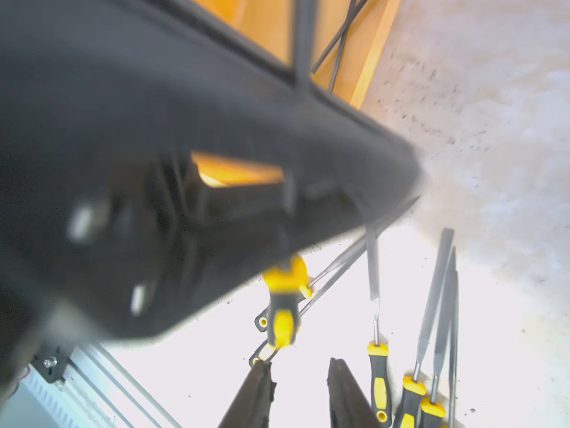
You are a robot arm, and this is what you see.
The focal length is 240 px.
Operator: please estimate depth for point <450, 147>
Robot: 6.9 inches
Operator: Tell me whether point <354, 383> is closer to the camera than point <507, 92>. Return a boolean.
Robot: true
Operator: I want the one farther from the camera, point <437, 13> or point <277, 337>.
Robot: point <437, 13>
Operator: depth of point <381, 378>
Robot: 7.3 inches
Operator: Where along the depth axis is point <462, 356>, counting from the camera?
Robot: 6.8 inches
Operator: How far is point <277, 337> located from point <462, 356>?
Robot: 6.9 inches
